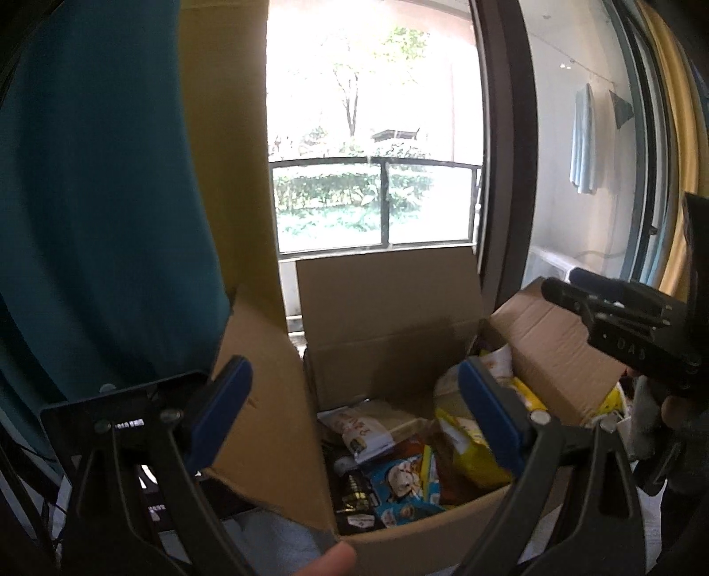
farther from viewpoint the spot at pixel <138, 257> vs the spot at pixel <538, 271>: spot at pixel <538, 271>
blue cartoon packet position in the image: <406, 483>
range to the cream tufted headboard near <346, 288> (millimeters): Cream tufted headboard not visible
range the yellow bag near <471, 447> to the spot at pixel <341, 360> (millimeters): 197
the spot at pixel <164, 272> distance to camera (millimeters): 158
